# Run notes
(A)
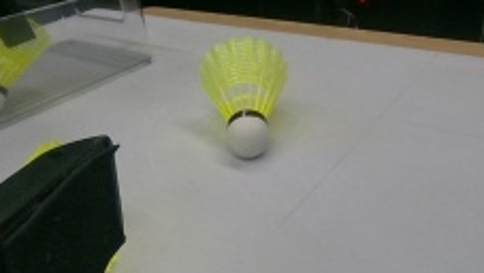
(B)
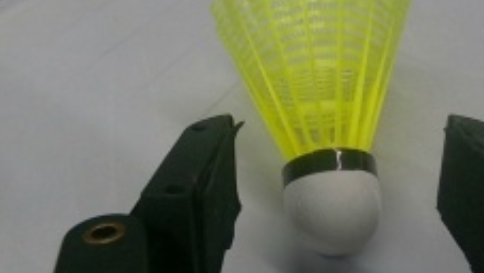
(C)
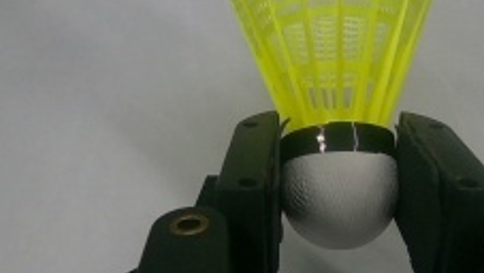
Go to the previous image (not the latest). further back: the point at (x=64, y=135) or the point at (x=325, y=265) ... the point at (x=64, y=135)
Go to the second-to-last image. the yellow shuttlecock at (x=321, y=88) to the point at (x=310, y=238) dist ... 0.039 meters
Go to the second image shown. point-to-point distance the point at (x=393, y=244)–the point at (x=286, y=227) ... 0.031 meters
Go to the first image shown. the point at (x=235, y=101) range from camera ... 0.303 meters
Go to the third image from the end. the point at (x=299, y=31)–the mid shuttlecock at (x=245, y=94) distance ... 0.256 meters
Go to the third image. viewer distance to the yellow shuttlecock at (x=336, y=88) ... 0.084 meters
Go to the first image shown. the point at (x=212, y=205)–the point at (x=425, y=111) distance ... 0.173 meters
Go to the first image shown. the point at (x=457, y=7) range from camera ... 1.509 meters
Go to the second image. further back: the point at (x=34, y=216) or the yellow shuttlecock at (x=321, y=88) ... the point at (x=34, y=216)
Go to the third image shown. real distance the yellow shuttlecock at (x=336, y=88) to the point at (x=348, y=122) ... 0.008 meters
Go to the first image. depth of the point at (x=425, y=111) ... 0.326 meters
